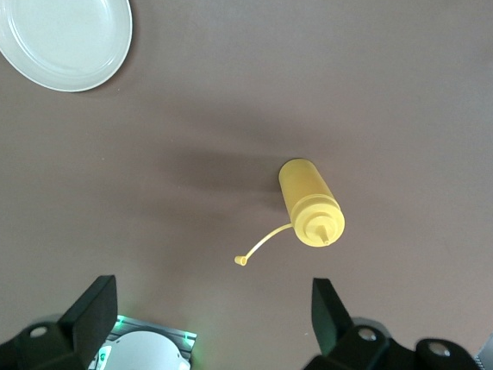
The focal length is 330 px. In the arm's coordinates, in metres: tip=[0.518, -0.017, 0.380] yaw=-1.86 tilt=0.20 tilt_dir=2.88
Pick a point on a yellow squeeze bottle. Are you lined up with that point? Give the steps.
Yellow squeeze bottle: at (316, 216)
Where the gripper would land: (227, 127)
Gap right in the picture: about 0.104 m
Gap up in the picture: about -0.073 m
Picture right, in the arm's axes = (cos(yaw), sin(yaw)) = (cos(-1.86), sin(-1.86)) = (-0.285, -0.958)
Picture up, in the arm's axes = (-sin(yaw), cos(yaw)) = (0.958, -0.285)
Move = gap right * picture right + gap up * picture up = 0.104 * (-0.285, -0.958) + (-0.073) * (0.958, -0.285) = (-0.100, -0.079) m
Target = tip + move = (0.518, -0.017) + (-0.100, -0.079) = (0.418, -0.096) m
Length of the move = sqrt((-0.100)^2 + (-0.079)^2) = 0.127 m
Lined up (within 0.02 m)? 0.127 >= 0.02, so no
